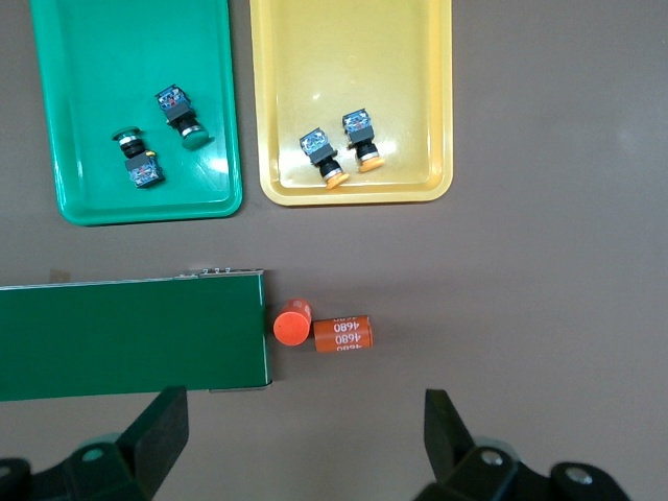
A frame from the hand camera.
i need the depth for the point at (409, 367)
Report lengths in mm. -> About 613 mm.
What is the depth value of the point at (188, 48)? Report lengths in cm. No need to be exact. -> About 56 cm.
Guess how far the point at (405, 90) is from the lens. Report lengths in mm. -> About 568 mm.
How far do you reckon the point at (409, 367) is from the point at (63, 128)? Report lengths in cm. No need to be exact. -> About 60 cm.
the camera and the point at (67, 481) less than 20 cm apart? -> Yes.
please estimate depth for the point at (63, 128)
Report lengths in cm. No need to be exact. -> About 55 cm.
